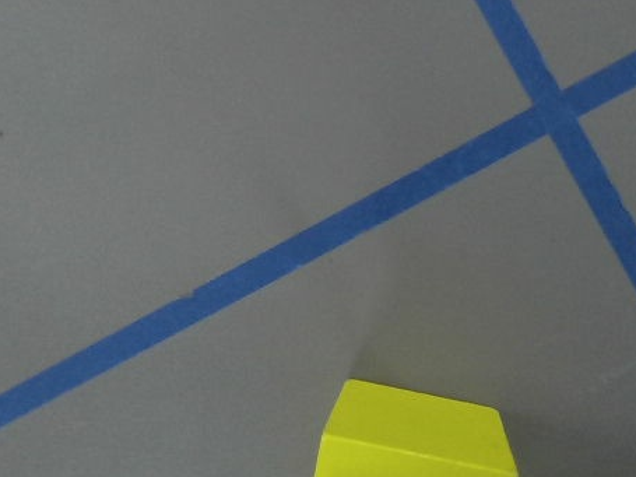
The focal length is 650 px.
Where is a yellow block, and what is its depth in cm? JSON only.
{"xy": [400, 451], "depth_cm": 16.2}
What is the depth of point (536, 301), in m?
0.209
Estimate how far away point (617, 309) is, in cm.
20.7
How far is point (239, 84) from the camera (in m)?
0.214
